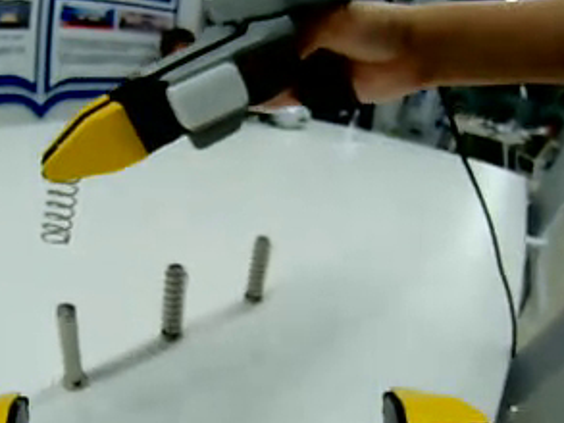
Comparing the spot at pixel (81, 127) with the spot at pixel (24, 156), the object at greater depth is the spot at pixel (24, 156).
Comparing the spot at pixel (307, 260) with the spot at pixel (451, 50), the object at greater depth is the spot at pixel (307, 260).
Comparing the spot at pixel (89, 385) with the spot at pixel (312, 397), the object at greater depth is the spot at pixel (312, 397).
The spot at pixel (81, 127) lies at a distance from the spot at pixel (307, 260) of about 32.0 cm.
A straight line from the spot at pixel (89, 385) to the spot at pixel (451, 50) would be 29.3 cm long.
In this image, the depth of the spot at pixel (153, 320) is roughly 29.5 cm.
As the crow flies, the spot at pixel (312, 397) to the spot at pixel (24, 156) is 68.9 cm.
